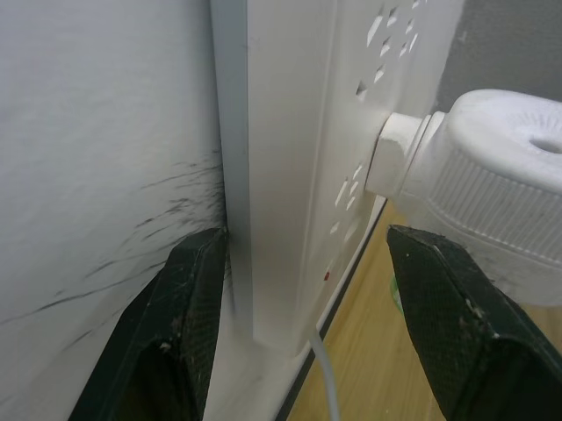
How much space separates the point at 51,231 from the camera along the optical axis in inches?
2.46

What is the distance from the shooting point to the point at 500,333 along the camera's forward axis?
0.055 meters

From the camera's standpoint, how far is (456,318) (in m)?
0.064

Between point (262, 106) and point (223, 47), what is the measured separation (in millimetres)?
13

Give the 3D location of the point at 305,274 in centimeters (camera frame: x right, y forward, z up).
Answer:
(0.7, 10.5, -2.0)

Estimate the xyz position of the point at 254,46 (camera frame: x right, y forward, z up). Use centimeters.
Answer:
(-0.5, 6.4, 3.0)

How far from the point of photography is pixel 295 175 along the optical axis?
85mm

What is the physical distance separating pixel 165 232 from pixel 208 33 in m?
0.047

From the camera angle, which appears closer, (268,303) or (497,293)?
(497,293)

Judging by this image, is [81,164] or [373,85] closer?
[81,164]

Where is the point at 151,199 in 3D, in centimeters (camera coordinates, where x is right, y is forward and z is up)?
(-3.0, 7.9, 0.2)

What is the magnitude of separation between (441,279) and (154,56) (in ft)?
0.235

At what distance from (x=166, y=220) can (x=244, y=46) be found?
0.045m

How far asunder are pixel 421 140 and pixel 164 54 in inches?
3.12

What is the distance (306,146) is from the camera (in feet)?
0.255

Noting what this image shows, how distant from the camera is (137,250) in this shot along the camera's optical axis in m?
0.081

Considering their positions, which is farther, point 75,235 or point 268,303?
point 268,303

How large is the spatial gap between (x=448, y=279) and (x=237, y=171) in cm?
5.3

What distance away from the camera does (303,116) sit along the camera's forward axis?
0.073 m

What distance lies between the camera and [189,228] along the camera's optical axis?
9.3cm

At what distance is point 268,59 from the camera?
0.065m
